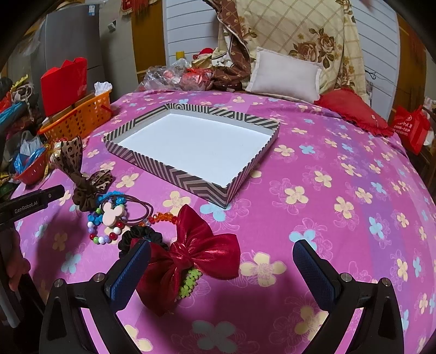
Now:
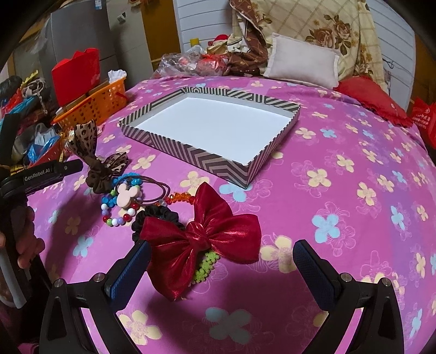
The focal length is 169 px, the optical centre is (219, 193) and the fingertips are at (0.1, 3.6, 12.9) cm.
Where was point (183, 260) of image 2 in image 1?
[168, 277]
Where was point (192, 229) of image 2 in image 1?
[175, 249]
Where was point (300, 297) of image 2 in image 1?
[281, 308]
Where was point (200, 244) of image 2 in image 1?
[184, 263]
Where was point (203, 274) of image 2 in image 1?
[188, 290]
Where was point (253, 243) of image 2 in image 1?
[232, 260]
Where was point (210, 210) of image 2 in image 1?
[192, 230]
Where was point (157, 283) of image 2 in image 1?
[145, 299]
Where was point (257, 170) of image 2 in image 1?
[236, 190]
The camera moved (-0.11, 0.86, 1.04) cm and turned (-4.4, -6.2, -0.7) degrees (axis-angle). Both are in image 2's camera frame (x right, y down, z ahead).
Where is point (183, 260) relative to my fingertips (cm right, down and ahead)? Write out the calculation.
In image 1: (168, 277)
Lens distortion: too large to triangulate
Depth: about 12.6 cm
Right of the camera: about -2.9 cm
Down from the camera: about 5.4 cm
From the fingertips = (right, down, depth) - fingertips = (-2.9, 5.4, 12.6) - (0.1, 3.6, 12.9) = (-3.0, 1.8, -0.3) cm
Would the fingertips close on that exact spot? maybe
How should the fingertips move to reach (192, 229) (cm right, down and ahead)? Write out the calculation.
In image 1: (175, 249)
Lens distortion: small
With the camera's turn undone = (175, 249) rotated by (4.4, 6.2, 0.7) degrees = (194, 233)
Disparity in y = 233 - 229 = 4 px, too small to triangulate
Depth: about 13.6 cm
Right of the camera = (x - centre x) * depth / focal length = (192 - 219) * 13.6 / 169 = -2.2 cm
Down from the camera = (y - centre y) * depth / focal length = (229 - 193) * 13.6 / 169 = 2.9 cm
From the fingertips = (right, down, depth) - fingertips = (-2.2, 2.9, 13.6) - (0.1, 3.6, 12.9) = (-2.3, -0.7, 0.7) cm
Would the fingertips close on that exact spot? maybe
